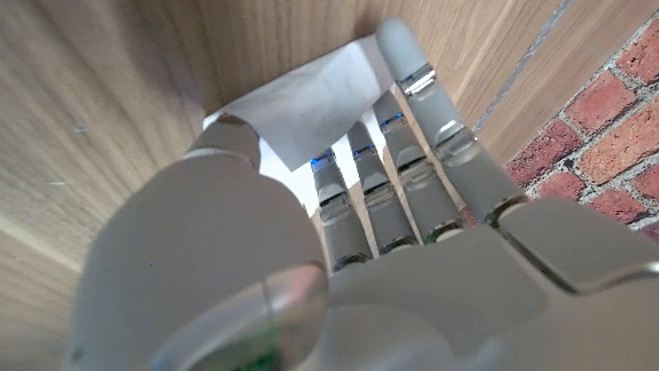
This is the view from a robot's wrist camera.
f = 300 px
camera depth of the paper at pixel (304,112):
13.4 cm
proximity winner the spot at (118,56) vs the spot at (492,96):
the spot at (118,56)
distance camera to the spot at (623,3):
27.0 cm
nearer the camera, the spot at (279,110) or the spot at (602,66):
the spot at (279,110)
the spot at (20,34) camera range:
9.3 cm
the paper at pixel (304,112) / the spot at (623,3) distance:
37.3 cm
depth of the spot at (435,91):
11.2 cm
